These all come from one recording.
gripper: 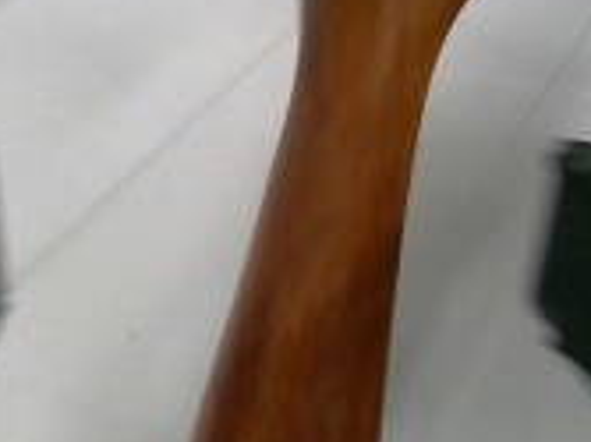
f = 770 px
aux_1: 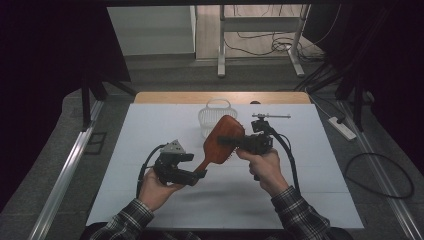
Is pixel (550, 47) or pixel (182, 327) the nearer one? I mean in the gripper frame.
Pixel (182, 327), I think.

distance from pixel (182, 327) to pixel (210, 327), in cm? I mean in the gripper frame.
I get 0.8 cm.

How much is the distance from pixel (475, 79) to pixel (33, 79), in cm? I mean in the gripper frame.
Approximately 17.0 cm.

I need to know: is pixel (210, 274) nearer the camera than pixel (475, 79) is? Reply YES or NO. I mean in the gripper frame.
YES

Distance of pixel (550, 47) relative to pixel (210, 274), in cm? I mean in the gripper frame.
approx 19.3 cm

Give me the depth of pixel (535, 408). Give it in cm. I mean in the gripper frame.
Roughly 24.1 cm from the viewpoint.

